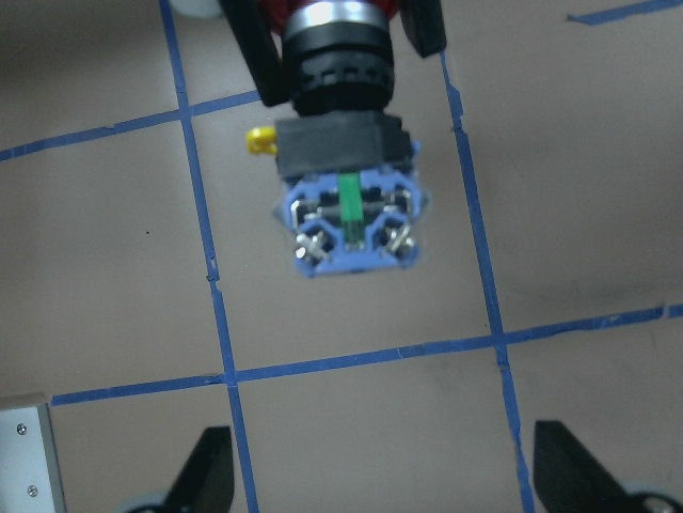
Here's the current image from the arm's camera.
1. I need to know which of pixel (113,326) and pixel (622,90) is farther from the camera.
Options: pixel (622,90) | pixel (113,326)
pixel (113,326)
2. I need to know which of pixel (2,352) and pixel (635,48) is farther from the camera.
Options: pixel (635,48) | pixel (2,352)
pixel (2,352)
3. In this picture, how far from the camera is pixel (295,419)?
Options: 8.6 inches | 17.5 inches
17.5 inches
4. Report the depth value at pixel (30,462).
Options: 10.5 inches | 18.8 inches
18.8 inches
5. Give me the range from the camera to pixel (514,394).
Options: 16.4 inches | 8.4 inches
16.4 inches
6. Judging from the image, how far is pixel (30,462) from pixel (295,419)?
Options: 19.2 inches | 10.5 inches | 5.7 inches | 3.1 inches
10.5 inches
